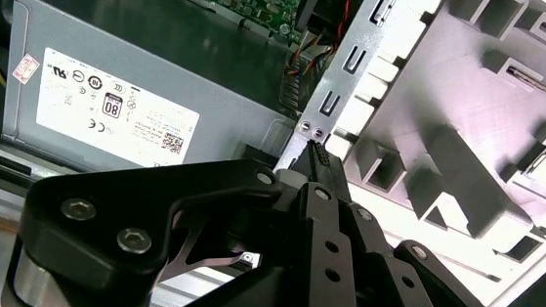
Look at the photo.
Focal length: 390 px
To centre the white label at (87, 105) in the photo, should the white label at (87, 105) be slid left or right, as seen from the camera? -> right
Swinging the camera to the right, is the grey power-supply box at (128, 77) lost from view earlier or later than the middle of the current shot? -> earlier
